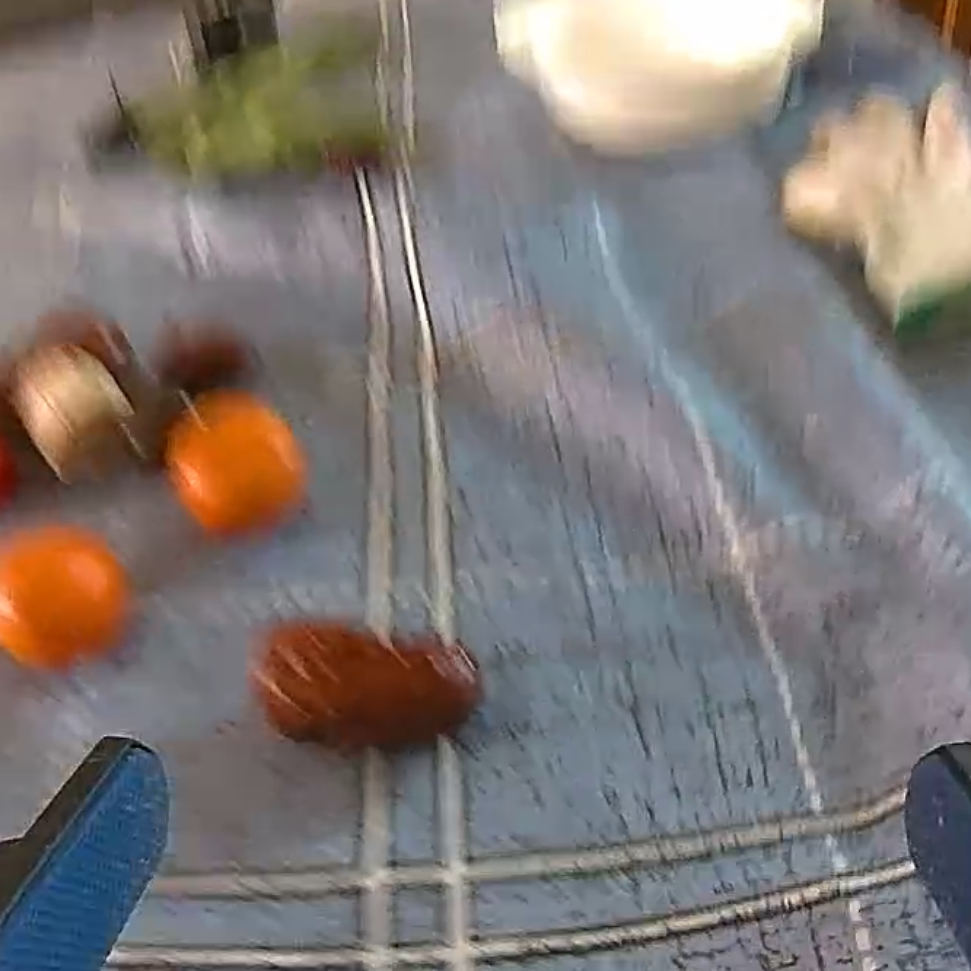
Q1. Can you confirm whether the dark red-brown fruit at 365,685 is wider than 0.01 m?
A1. yep

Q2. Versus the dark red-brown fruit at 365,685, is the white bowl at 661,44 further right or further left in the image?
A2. right

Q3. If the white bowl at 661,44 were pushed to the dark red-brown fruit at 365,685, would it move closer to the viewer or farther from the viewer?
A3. closer

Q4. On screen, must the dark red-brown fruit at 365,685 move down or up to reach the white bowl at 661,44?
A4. up

